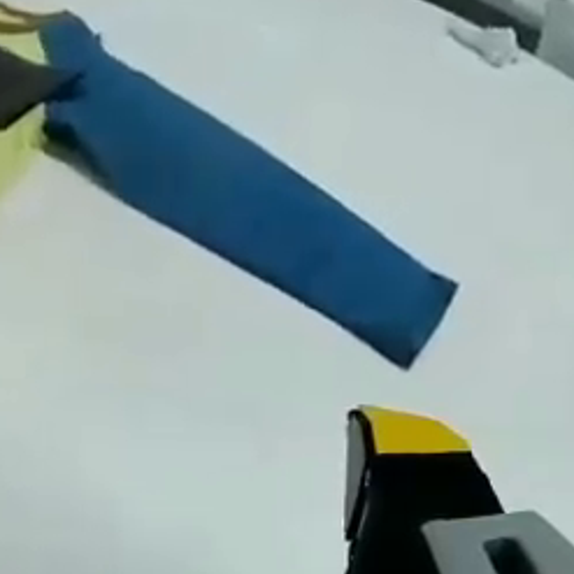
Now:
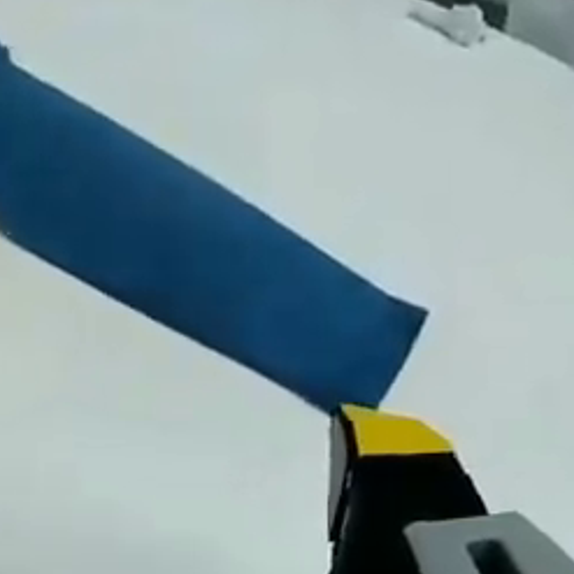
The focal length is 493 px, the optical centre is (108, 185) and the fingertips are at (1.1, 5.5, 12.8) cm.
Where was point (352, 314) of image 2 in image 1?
[398, 281]
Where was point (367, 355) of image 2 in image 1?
[410, 313]
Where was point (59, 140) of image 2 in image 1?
[157, 119]
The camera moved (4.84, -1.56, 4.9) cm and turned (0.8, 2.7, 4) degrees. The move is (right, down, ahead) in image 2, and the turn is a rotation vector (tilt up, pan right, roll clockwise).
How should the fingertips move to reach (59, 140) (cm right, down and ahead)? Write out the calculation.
Match in image 1: (157, 119)
Lens distortion: small
Without the rotation = (157, 119) rotated by (-0.8, -2.7, -4) degrees = (129, 124)
Shift in x = 129 - 59 = 70 px
Pixels from centre = 129 - 108 = 21 px
Depth = (focal length × move right - pixels from centre × move ahead) / shift = (493 × 4.84 - 21 × 4.9) / 70 = (2386.12 - 102.9) / 70 = 2283.22 / 70 = 32.6 cm
Right of the camera = (x - centre x) × depth / focal length = (59 - 108) × 32.6 / 493 = -3.2 cm
Down from the camera = (y - centre y) × depth / focal length = (140 - 185) × 32.6 / 493 = -3.0 cm
From the fingertips = (right, down, depth) - fingertips = (-3.2, -3.0, 32.6) - (1.1, 5.5, 12.8) = (-4.3, -8.5, 19.8) cm
Is that point where the fingertips would close? no
